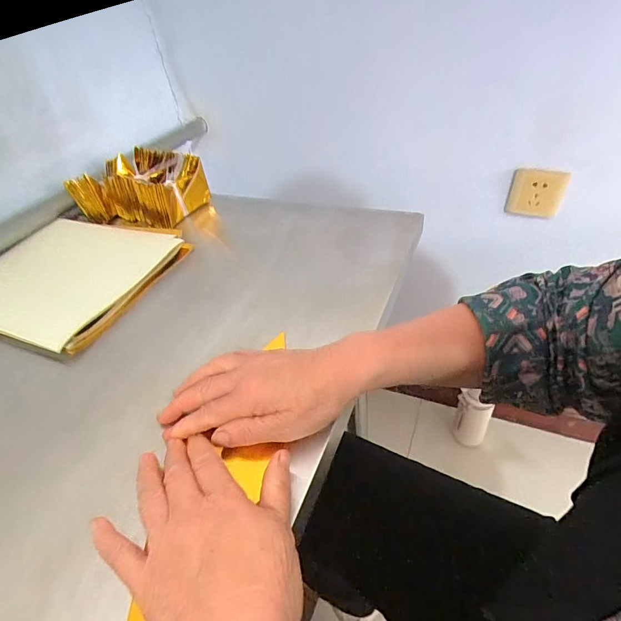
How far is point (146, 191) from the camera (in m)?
0.609
